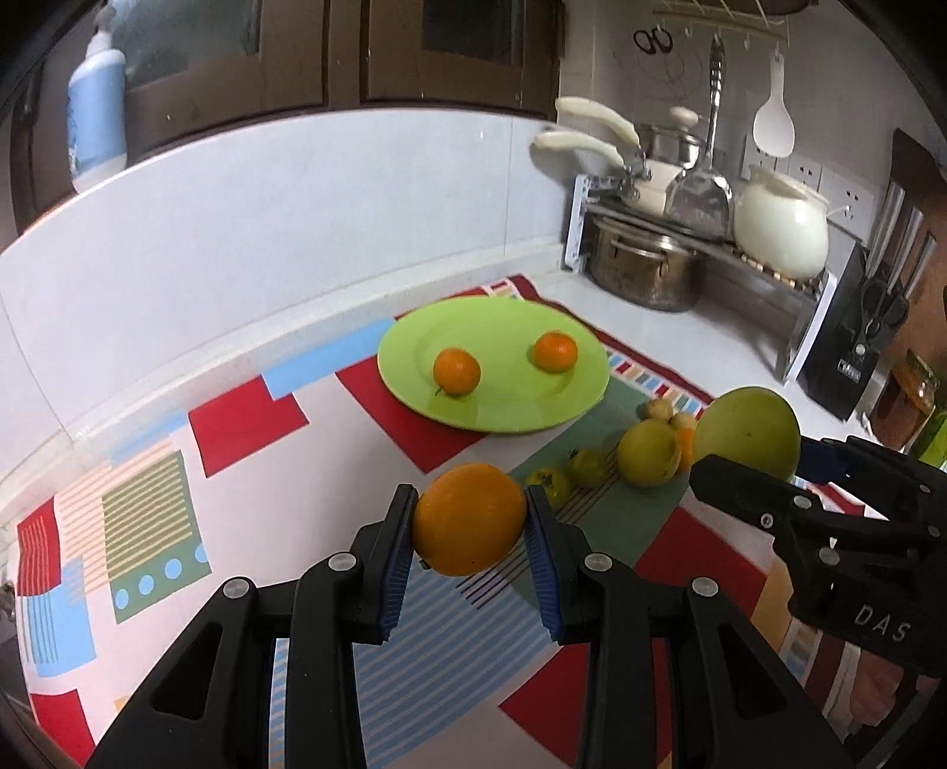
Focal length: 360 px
the orange located at (468, 519) est. width: 3.0 cm
estimated depth of the steel pot located at (646, 268): 44.2 cm
closer: the orange located at (468, 519) or the green plate located at (514, 396): The orange
est. distance the steel pot located at (646, 268) to the orange located at (468, 519): 47.8 cm
